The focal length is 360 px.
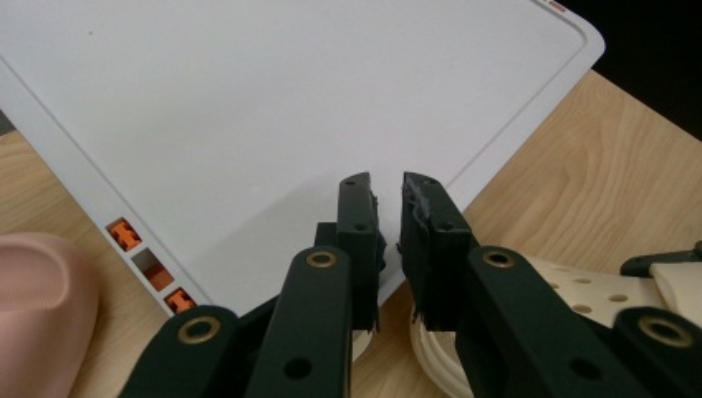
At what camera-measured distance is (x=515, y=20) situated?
0.618 feet

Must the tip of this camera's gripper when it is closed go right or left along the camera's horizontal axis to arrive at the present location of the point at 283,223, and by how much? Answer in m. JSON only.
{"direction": "left", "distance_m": 0.028}

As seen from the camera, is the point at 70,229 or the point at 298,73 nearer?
the point at 298,73

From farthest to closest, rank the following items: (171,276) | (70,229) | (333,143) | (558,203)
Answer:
1. (558,203)
2. (70,229)
3. (333,143)
4. (171,276)

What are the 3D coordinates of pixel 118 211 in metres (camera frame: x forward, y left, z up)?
(0.099, 0.064, -0.004)

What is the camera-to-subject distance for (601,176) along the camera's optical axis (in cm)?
38.6

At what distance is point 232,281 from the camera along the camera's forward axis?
92 mm

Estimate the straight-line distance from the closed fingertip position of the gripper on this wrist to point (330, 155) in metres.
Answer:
0.03

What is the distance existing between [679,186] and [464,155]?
1.401 feet

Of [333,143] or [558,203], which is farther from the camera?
[558,203]

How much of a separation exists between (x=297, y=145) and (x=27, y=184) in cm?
28.1

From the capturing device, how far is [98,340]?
228 millimetres

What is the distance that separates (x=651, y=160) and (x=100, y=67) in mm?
526

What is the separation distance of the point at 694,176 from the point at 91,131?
1.859 ft

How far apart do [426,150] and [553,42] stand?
4.68 inches

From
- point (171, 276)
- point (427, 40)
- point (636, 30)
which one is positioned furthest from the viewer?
point (636, 30)

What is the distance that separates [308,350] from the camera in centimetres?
5.0

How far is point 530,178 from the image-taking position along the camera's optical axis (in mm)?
366

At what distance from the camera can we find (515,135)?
0.465 feet

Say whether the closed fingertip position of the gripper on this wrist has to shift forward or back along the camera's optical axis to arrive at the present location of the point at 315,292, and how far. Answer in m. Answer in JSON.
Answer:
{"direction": "back", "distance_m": 0.051}

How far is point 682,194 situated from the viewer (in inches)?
15.47

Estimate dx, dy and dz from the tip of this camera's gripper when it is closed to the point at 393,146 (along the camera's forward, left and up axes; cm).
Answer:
(0.7, -0.4, 2.4)

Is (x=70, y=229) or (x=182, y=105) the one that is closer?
(x=182, y=105)

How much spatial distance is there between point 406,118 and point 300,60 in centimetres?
4.6

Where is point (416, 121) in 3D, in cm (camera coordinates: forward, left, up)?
(13.1, -2.4, 2.8)

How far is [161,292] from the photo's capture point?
0.09m

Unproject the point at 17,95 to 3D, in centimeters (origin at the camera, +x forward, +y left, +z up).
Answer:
(11.1, 10.4, 3.2)
